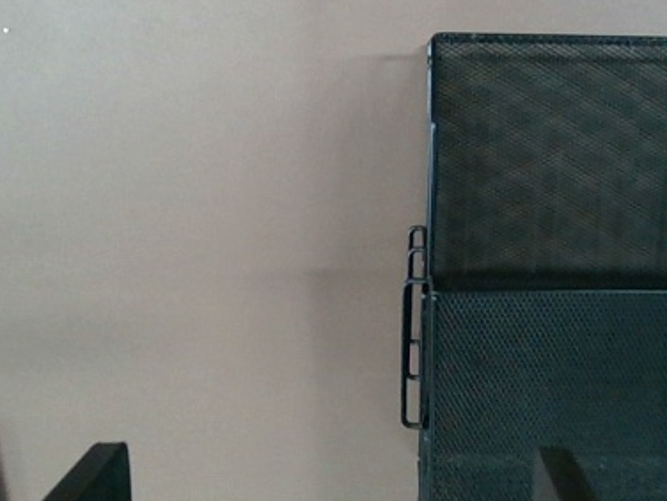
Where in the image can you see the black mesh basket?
(648, 320)

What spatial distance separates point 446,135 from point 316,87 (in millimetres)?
98

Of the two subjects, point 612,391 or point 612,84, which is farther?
point 612,391

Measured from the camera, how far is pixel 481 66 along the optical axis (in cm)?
47.0

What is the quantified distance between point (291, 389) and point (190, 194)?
169 millimetres

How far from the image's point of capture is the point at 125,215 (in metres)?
0.519

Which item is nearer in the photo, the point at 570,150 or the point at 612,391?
the point at 570,150

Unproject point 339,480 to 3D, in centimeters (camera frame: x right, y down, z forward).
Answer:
(0.6, 18.4, 56.1)

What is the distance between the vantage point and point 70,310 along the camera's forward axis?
54.2 cm

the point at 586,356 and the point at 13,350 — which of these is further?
the point at 13,350

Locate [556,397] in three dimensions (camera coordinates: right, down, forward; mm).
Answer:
(169, 111, 516)

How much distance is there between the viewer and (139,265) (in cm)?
52.8

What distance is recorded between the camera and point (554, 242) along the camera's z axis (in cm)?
49.7

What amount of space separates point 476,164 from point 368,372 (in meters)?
0.180

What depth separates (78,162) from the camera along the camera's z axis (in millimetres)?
512

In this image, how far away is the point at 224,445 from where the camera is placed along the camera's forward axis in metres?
0.561

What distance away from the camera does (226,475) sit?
568 millimetres

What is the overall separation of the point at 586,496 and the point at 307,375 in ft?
1.385
